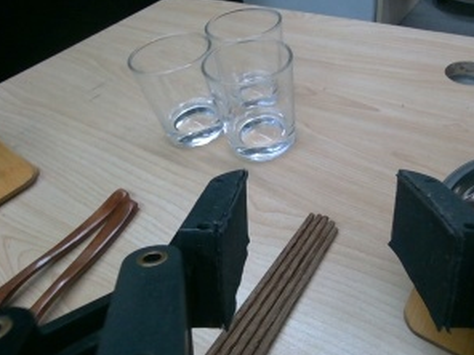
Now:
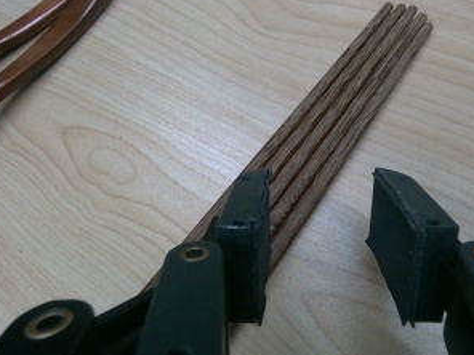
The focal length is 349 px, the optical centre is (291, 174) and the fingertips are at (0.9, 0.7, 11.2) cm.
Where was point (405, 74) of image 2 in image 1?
[321, 263]
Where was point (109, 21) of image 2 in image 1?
[135, 227]
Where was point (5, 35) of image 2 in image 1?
[68, 242]
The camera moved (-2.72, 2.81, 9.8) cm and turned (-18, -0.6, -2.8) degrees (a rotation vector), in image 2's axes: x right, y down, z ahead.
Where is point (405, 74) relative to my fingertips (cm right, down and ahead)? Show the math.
In image 1: (321, 263)
Lens distortion: small
Corrected for the turn = (321, 263) rotated by (18, 0.6, 2.8) degrees = (322, 153)
Shift in x = 322 - 405 = -83 px
Pixels from centre = 322 - 291 = 31 px
Depth = (focal length · move right - pixels from centre · move ahead) / shift = (349 · (-2.72) - 31 · 9.8) / (-83) = (-949.28 - 303.8) / (-83) = -1253.08 / (-83) = 15.1 cm
Right of the camera = (x - centre x) · depth / focal length = (405 - 291) · 15.1 / 349 = 4.9 cm
Down from the camera = (y - centre y) · depth / focal length = (74 - 174) · 15.1 / 349 = -4.3 cm
From the fingertips = (right, down, depth) - fingertips = (4.9, -4.3, 15.1) - (0.9, 0.7, 11.2) = (4.0, -5.0, 3.9) cm
Would the fingertips close on that exact spot? no
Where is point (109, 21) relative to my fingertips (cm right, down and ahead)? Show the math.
In image 1: (135, 227)
Lens distortion: small
Corrected for the turn = (135, 227) rotated by (18, 0.6, 2.8) degrees = (139, 109)
Shift in y = 109 - 21 = 88 px
Pixels from centre = 109 - 174 = -65 px
Depth = (focal length · move down - pixels from centre · move ahead) / shift = (349 · 2.81 - (-65) · 9.8) / 88 = (980.69 - (-637)) / 88 = 1617.69 / 88 = 18.4 cm
Right of the camera ≈ -9.7 cm
Down from the camera ≈ -8.2 cm
From the fingertips = (right, down, depth) - fingertips = (-9.7, -8.2, 18.4) - (0.9, 0.7, 11.2) = (-10.6, -8.9, 7.2) cm
Would the fingertips close on that exact spot? no
